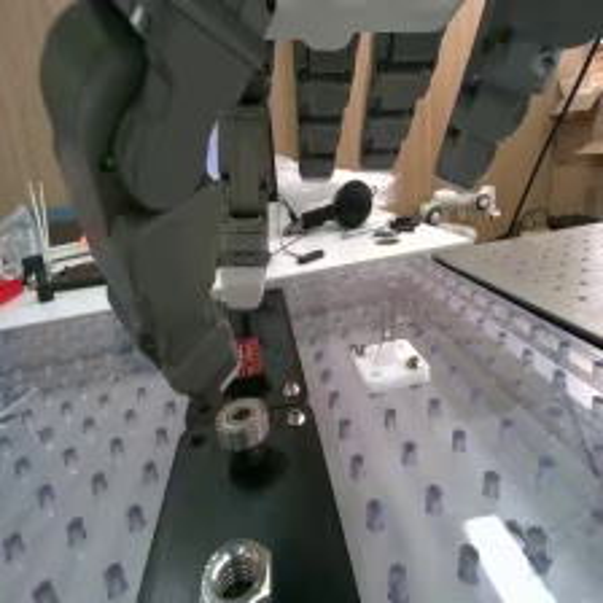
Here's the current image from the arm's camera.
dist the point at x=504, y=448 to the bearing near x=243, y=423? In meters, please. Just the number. 0.115
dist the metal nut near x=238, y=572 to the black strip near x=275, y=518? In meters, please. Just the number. 0.034
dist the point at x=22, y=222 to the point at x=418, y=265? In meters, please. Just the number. 1.101
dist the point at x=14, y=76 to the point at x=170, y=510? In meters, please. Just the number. 3.032
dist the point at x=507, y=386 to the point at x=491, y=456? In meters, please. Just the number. 0.054
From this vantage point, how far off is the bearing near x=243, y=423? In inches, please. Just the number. 6.2
